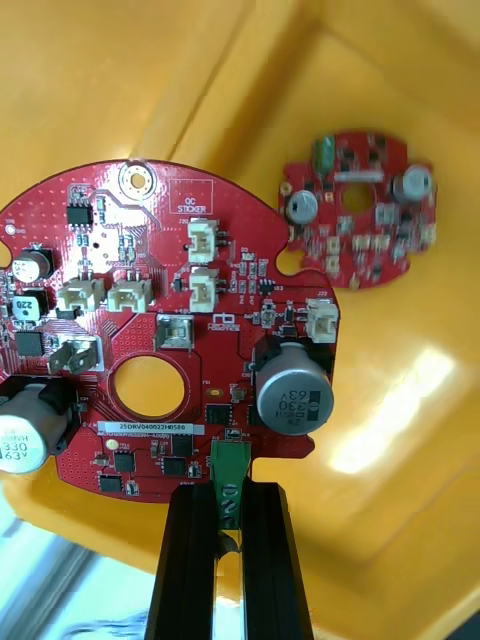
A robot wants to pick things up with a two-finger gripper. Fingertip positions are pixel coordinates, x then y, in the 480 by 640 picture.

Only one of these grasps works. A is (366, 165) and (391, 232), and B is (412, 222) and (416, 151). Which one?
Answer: B

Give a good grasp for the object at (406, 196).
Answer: [[396, 153], [419, 221]]

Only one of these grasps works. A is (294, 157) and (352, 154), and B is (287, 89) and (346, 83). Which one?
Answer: A

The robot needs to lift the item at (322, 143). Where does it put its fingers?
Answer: [[287, 150], [358, 158]]

